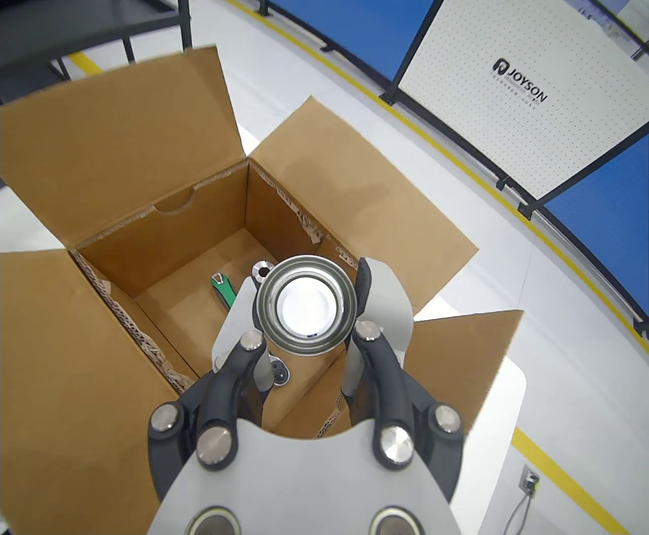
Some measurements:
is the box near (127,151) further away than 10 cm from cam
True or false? True
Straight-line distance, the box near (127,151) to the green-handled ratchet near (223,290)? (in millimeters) It's about 214 mm.
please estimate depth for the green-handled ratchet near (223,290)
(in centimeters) The camera is 37.6 cm from the green-handled ratchet near (223,290).
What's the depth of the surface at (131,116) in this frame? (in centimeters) Estimated at 22.1 cm.
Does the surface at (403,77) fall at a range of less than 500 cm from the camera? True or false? True
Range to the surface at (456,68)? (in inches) It's 65.9 in away.
